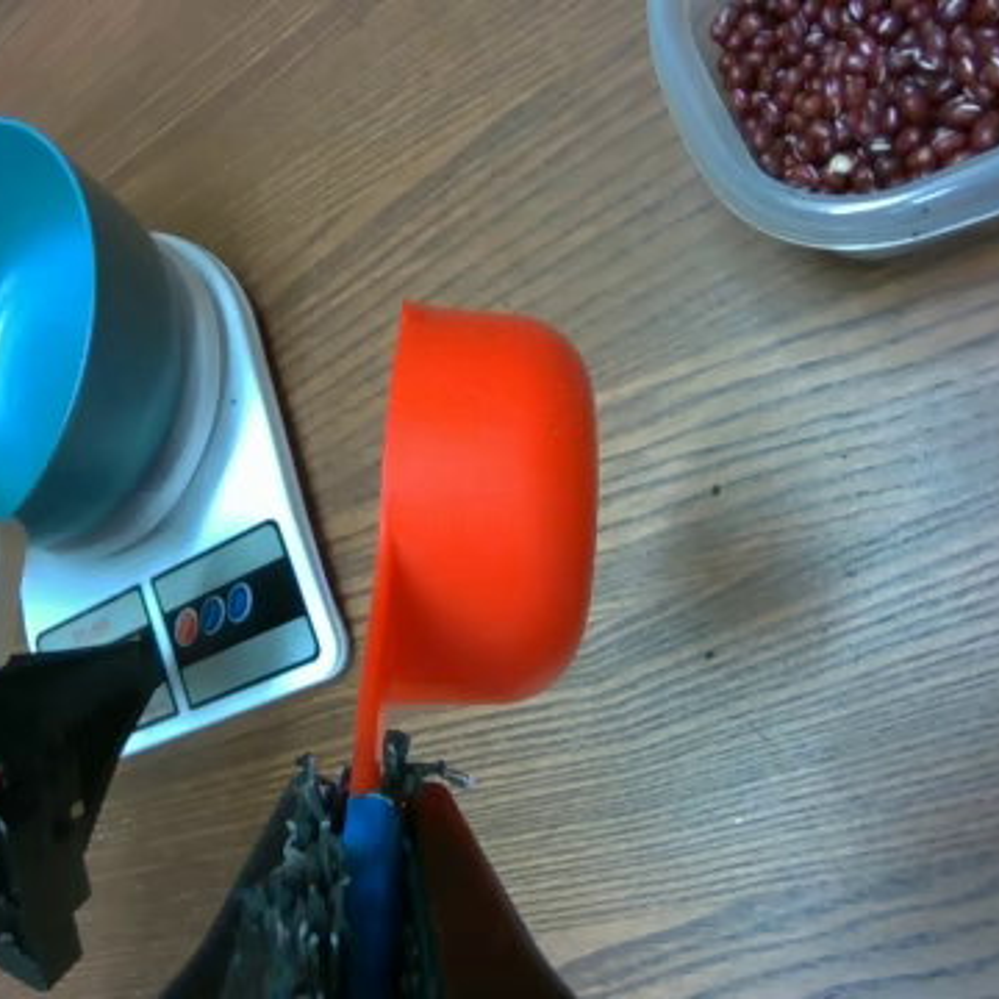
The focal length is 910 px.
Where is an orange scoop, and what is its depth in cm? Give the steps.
Location: (492, 448)
Edge pixels: (377, 548), (593, 570)
Size in pixels = sqrt((593 - 377)^2 + (570 - 548)^2) = 217 px
Physical size: about 2.6 cm
Distance = focal length * physical size / size in pixels = 910 * 2.6 / 217 = 10.9 cm
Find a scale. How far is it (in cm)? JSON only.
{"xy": [195, 570], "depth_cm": 35.8}
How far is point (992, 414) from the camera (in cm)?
24.9
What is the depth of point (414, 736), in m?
0.33
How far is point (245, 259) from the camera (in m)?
0.40
